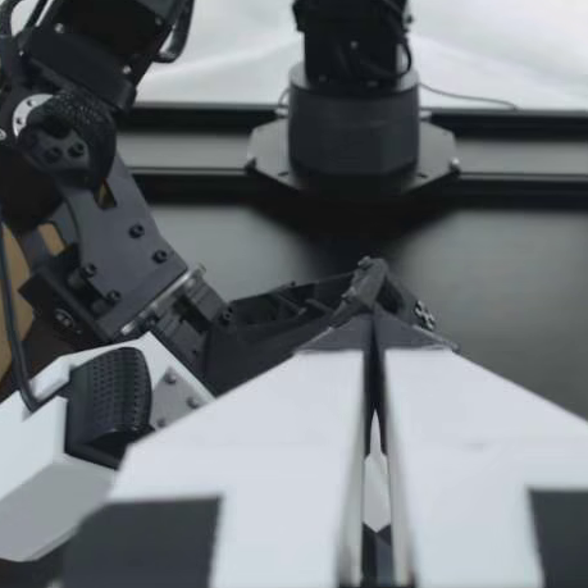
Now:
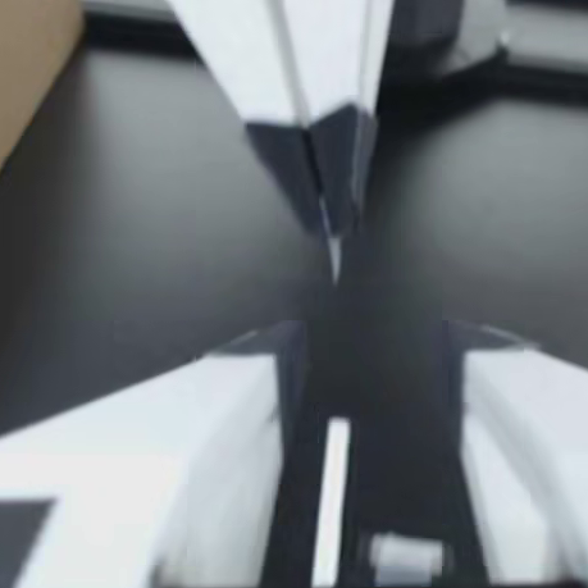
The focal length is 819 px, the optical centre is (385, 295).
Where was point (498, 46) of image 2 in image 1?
[451, 166]
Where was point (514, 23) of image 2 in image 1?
[462, 150]
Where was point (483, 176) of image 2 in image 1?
[452, 267]
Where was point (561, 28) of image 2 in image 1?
[507, 153]
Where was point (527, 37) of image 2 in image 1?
[479, 162]
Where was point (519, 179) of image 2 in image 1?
[482, 267]
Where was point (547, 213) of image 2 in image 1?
[508, 289]
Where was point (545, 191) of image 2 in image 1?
[505, 274]
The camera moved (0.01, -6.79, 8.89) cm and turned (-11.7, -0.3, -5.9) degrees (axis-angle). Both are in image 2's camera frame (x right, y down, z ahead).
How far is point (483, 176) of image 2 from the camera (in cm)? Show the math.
Match in image 1: (452, 267)
Lens distortion: small
Without the rotation = (452, 267) rotated by (11.7, 0.3, 5.9) degrees = (470, 104)
Shift in y = 104 − 176 = -72 px
Pixels from centre = 104 − 295 = -191 px
Depth = (focal length × move down − pixels from centre × move ahead) ÷ shift = (819 × (-6.79) − (-191) × 8.89) ÷ (-72) = (-5561.01 − (-1697.99)) ÷ (-72) = -3863.02 ÷ (-72) = 53.7 cm
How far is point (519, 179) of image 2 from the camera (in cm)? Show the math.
Match in image 1: (482, 267)
Lens distortion: small
Without the rotation = (482, 267) rotated by (11.7, 0.3, 5.9) degrees = (500, 107)
Shift in y = 107 − 179 = -72 px
Pixels from centre = 107 − 295 = -188 px
Depth = (focal length × move down − pixels from centre × move ahead) ÷ shift = (819 × (-6.79) − (-188) × 8.89) ÷ (-72) = (-5561.01 − (-1671.32)) ÷ (-72) = -3889.69 ÷ (-72) = 54.0 cm
